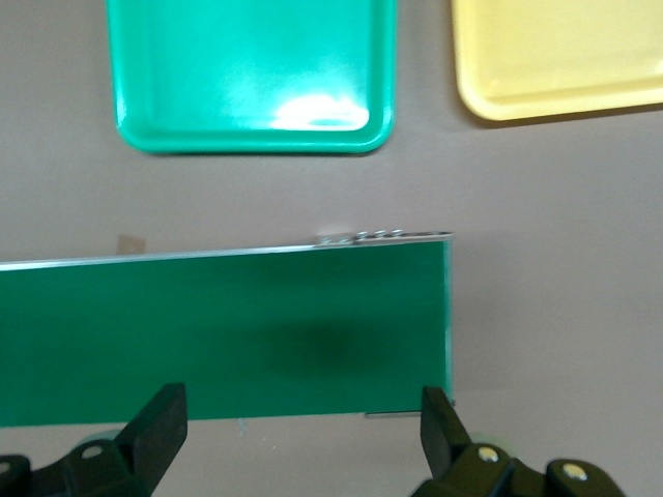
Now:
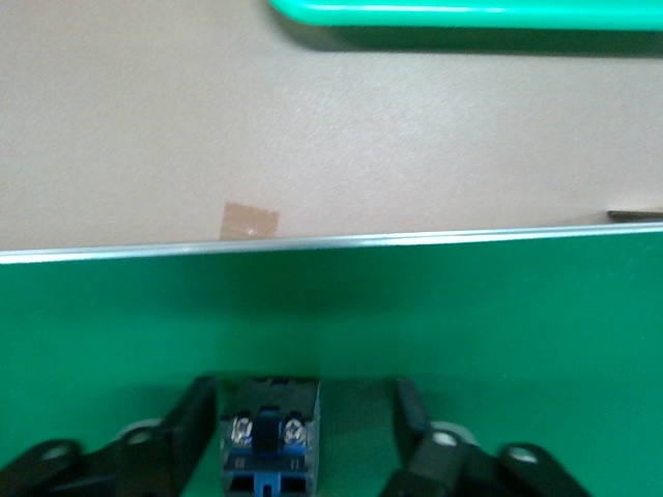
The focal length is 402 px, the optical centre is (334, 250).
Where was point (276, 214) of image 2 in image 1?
[144, 240]
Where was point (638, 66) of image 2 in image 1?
[323, 162]
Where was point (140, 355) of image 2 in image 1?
[64, 310]
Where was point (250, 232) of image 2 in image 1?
[132, 249]
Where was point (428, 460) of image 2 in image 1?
on the gripper
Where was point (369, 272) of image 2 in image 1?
[157, 273]
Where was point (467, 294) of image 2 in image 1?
[200, 281]
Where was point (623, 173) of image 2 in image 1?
[322, 216]
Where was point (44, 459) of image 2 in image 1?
on the gripper
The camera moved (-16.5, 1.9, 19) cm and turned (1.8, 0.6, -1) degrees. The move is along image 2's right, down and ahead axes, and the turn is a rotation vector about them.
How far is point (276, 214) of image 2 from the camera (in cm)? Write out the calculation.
Same point in image 1: (144, 240)
Lens distortion: small
Corrected for the turn = (144, 240) rotated by (-1.8, -0.6, 1) degrees = (139, 249)
Shift in x = 139 - 276 = -137 px
Pixels from centre = 139 - 334 = -195 px
Depth = (focal length · move right - pixels from centre · move ahead) / shift = (402 · (-16.5) - (-195) · 19) / (-137) = (-6633 - (-3705)) / (-137) = -2928 / (-137) = 21.4 cm
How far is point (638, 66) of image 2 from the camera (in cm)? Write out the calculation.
Same point in image 1: (323, 162)
Lens distortion: small
Corrected for the turn = (323, 162) rotated by (-1.8, -0.6, 1) degrees = (320, 175)
Shift in x = 320 - 638 = -318 px
Pixels from centre = 320 - 334 = -14 px
Depth = (focal length · move right - pixels from centre · move ahead) / shift = (402 · (-16.5) - (-14) · 19) / (-318) = (-6633 - (-266)) / (-318) = -6367 / (-318) = 20.0 cm
